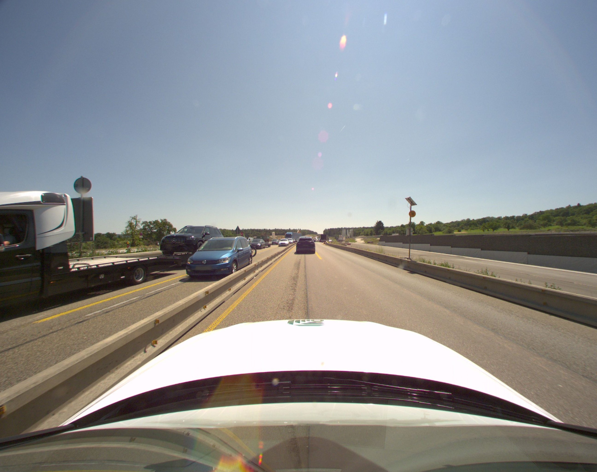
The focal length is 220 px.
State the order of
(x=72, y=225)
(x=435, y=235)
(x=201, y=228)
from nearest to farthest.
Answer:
1. (x=72, y=225)
2. (x=201, y=228)
3. (x=435, y=235)

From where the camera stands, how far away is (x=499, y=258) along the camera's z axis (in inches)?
1704

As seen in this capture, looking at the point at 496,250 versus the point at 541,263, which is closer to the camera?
the point at 541,263

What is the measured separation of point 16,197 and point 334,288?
8091 mm

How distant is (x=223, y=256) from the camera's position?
9037 mm

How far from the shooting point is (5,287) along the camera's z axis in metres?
4.36

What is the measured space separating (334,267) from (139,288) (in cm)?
806

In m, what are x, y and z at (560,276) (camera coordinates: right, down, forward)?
(26.38, 4.20, 22.86)

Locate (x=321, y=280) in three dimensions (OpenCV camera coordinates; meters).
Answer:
(0.66, 1.58, 7.90)

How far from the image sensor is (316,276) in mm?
8544

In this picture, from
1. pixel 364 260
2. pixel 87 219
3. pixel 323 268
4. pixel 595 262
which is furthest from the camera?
pixel 595 262

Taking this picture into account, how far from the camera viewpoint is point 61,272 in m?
5.30

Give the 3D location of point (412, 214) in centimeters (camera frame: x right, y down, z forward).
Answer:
(574, -104, 1168)

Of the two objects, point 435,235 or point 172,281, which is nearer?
point 172,281

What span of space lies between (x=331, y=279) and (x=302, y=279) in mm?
1022

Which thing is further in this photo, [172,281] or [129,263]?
[172,281]

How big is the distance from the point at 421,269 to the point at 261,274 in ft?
22.5

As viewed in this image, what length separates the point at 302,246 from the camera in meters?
19.9

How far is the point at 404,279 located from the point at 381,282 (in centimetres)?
128

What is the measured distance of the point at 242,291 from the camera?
6.41 meters

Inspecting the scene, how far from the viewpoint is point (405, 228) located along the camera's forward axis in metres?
12.0

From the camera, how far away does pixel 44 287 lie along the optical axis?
4982 mm

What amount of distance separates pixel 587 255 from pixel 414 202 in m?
37.4
